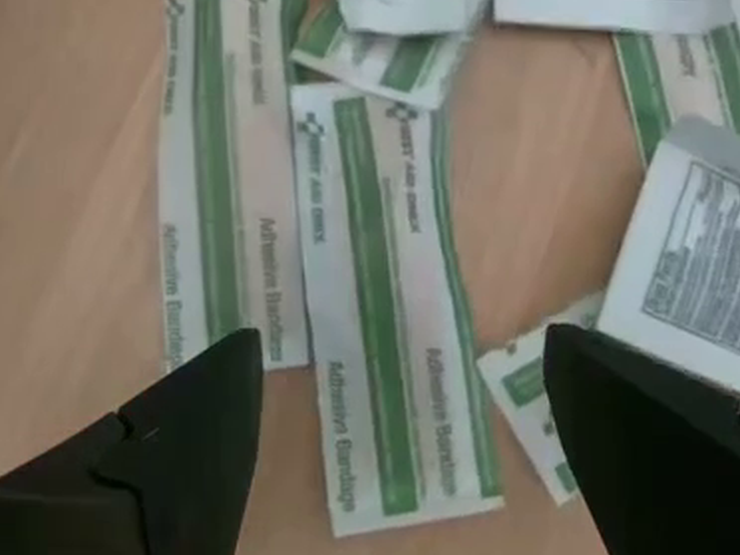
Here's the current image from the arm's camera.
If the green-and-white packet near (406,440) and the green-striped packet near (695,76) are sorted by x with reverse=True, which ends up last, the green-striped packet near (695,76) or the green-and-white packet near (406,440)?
The green-and-white packet
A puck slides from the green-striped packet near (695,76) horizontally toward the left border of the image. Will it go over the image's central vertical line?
Yes
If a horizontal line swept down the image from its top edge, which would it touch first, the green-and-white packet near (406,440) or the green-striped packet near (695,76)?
The green-striped packet
